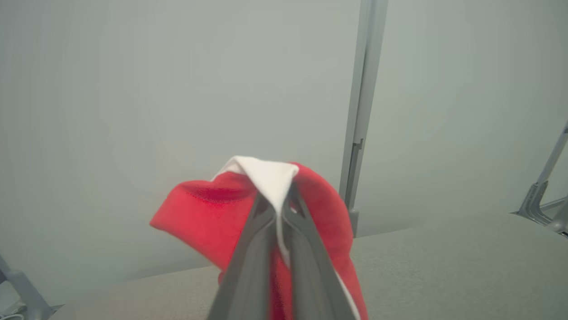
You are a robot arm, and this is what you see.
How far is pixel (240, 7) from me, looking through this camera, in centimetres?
45.6cm
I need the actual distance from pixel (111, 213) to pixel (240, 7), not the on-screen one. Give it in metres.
0.583m
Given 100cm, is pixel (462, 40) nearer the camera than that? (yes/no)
yes
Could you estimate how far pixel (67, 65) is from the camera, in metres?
0.411m
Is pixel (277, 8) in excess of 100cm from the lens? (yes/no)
no
